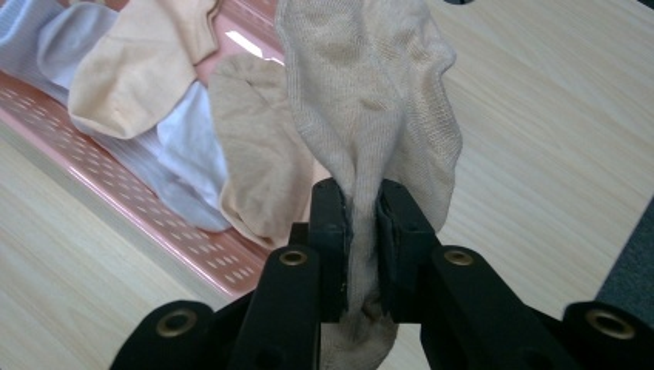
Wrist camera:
<question>Tell me which of the white sock @ 190,147 and pixel 616,57 is more distant from the lens. Use a full sentence.</question>
<answer>Comparing how far the white sock @ 190,147 and pixel 616,57 are from the camera, the farther is pixel 616,57.</answer>
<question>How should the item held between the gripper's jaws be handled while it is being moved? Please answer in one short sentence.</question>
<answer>Keep a steady grip on the fabric and avoid pulling hard, so that it does not stretch or slip.</answer>
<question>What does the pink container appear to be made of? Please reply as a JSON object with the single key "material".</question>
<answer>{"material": "plastic"}</answer>
<question>So how far away from us is the peach sock @ 133,73 in this picture (m)? Use a full sentence.</question>
<answer>The peach sock @ 133,73 is at a depth of 0.290 meters.</answer>
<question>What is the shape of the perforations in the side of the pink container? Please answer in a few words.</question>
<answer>Small, rounded, elongated holes</answer>
